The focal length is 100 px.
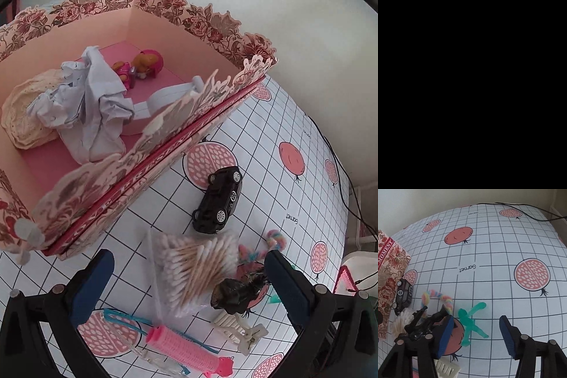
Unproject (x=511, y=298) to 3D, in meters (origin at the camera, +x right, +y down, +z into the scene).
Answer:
(0.057, 0.022, 0.141)

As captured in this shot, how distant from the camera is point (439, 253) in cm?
21.3

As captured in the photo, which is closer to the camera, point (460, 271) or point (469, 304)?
point (469, 304)

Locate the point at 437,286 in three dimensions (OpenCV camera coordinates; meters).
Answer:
(-0.064, 0.005, 0.177)

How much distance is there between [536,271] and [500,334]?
0.119 m

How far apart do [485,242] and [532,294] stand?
134 millimetres

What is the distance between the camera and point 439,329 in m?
0.081

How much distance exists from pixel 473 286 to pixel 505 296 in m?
0.052

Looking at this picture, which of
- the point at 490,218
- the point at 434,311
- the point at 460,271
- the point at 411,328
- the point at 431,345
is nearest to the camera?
the point at 431,345

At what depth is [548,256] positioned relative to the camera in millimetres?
157

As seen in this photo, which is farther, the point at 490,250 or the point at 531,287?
the point at 490,250

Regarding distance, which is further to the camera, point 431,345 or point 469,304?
point 469,304

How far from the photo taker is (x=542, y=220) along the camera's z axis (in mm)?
200

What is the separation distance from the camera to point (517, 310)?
13.2 centimetres

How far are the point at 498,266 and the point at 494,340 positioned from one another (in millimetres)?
116

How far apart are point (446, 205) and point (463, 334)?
0.469 m

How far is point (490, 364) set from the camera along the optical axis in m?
0.107

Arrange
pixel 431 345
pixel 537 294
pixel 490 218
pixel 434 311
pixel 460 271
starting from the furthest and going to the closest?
pixel 490 218 > pixel 460 271 > pixel 434 311 > pixel 537 294 > pixel 431 345

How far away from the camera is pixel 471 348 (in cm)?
12.3

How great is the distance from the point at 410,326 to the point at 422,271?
0.127 m

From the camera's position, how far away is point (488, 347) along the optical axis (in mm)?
119

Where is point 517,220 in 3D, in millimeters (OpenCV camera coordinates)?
(116, -171, 217)

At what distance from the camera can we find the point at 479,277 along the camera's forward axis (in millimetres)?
166
